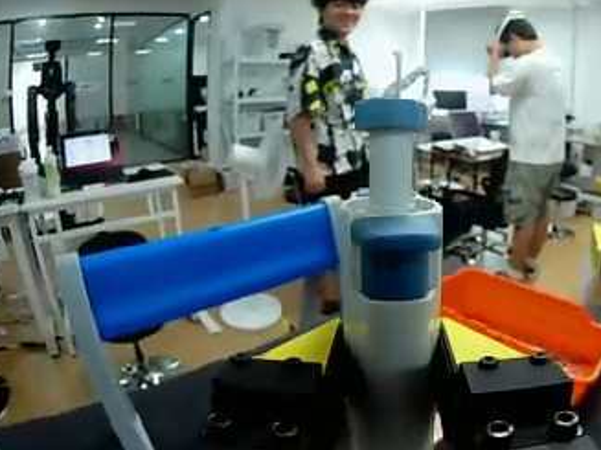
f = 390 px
**Question:** Depth difference? the point at (445, 63) vs. the point at (210, 191).
**Answer:** 0.88 meters

**Question:** How far is the point at (138, 48) from where the picture was taken?
**Answer:** 5.04 meters

**Question:** The point at (261, 74) is how far from the camera?
**Answer:** 4.71 meters

**Question:** How far are the point at (210, 191) and the point at (261, 74) from each other?
**Answer:** 1.63 meters

**Question:** Depth of the point at (309, 11) from the viewer?
**Answer:** 4.75 meters

**Question:** Quick one: depth of the point at (179, 338)?
**Answer:** 1.85 meters

